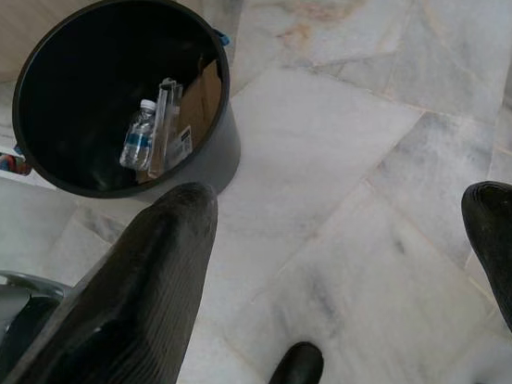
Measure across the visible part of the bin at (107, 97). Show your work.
Real size ≈ 28.8 cm
Endpoints: (12, 103), (229, 90)
Size in the image = √((229 − 12)² + (103 − 90)²) = 217 px
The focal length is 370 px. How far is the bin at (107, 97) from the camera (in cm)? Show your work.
Depth = focal length × real size ÷ size in the image = 370 × 28.8 ÷ 217 = 49.1 cm
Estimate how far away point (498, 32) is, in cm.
77.3
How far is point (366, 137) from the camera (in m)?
0.728
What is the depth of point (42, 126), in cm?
52.6
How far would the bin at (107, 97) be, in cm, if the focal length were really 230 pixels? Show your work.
Depth = focal length × real size ÷ size in the image = 230 × 28.8 ÷ 217 = 30.5 cm
